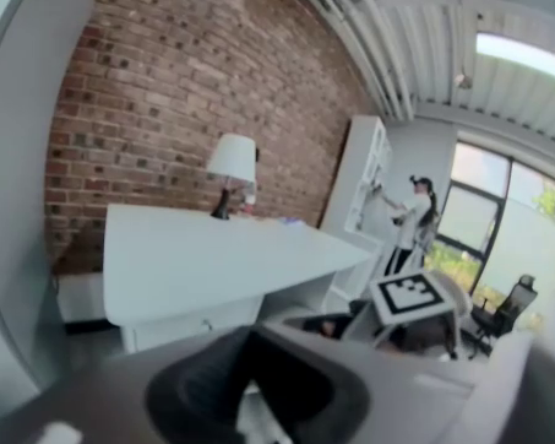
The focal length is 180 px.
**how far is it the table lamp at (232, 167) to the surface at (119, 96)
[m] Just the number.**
0.567

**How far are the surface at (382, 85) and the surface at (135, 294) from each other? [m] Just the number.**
2.838

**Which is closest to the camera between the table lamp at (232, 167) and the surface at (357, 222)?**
table lamp at (232, 167)

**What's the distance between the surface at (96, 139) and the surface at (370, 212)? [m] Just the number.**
2.942

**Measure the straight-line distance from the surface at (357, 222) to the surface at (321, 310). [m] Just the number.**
1.806

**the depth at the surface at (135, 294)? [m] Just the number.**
0.199

